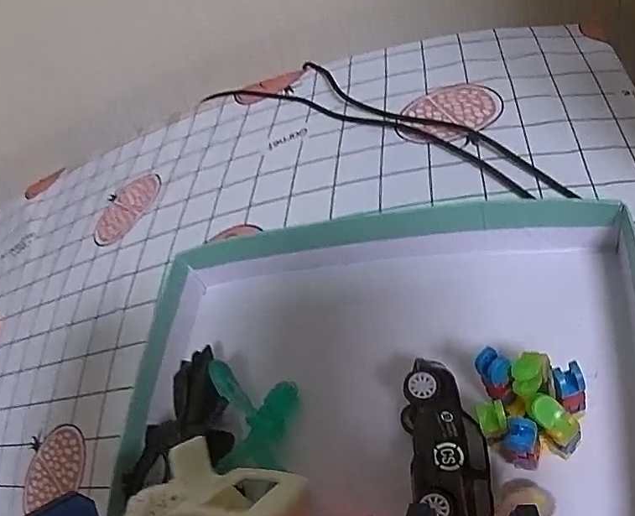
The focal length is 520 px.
Prompt: The spot at (455,13) is how far from the camera?
Response: About 0.415 metres

Prompt: Between the spot at (118,399) and the spot at (123,307), what's the distance?
Response: About 0.069 metres

Prompt: Can you estimate how far the spot at (161,221) is from the spot at (520,112)?
Response: About 0.256 metres

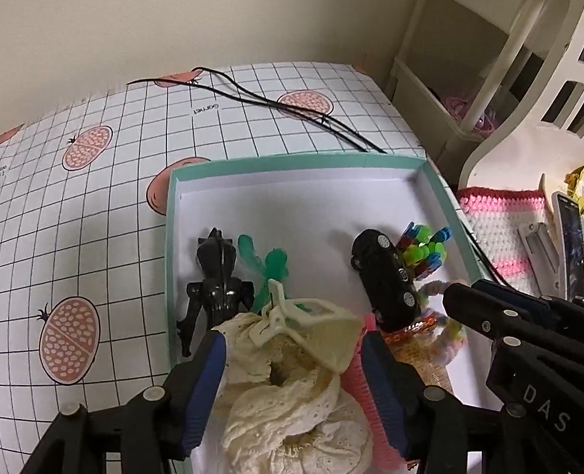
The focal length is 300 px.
Prompt: The spot at (90,98) is how far from the camera?
Response: About 0.311 metres

Prompt: Between the spot at (255,246) and the spot at (253,386), what's the distance?
Response: About 0.114 metres

Prompt: Can you estimate how far the spot at (90,98) is from the spot at (100,369)?
Response: About 0.356 metres

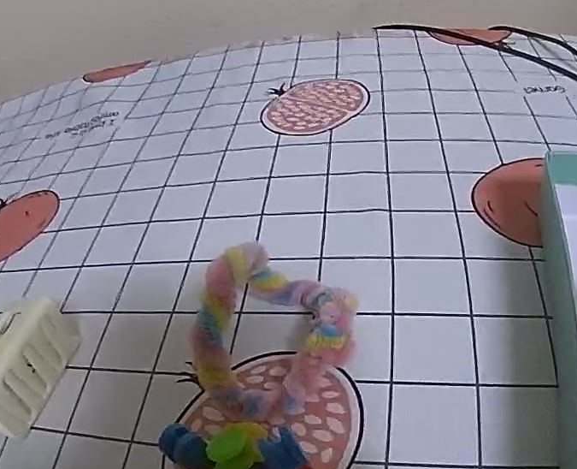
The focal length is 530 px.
Prompt: The spot at (32,215) is how far from the camera?
Response: About 0.292 metres

Prompt: Between the spot at (318,324) and the spot at (421,96), what's the distance?
Response: About 0.190 metres

Prompt: Can you estimate how far the spot at (370,5) is from the spot at (32,215)?
Response: About 0.318 metres

